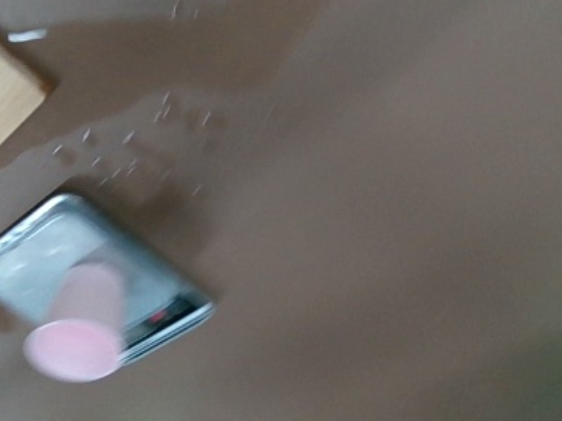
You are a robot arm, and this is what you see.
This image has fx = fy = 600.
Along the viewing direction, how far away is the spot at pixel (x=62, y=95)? 48.8 centimetres
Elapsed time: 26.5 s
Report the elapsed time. The elapsed time is 26.5 seconds.
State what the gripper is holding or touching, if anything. No gripper is visible, and nothing can be seen being held.
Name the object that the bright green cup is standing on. The cup is pink, not green; it's on a silvery, flat device.
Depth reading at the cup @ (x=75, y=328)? 47.9 centimetres
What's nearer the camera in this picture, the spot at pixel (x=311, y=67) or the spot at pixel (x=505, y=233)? the spot at pixel (x=311, y=67)
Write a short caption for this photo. Pink cup on a silvery device
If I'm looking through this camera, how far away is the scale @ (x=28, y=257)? 54.5 centimetres
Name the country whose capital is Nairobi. Kenya
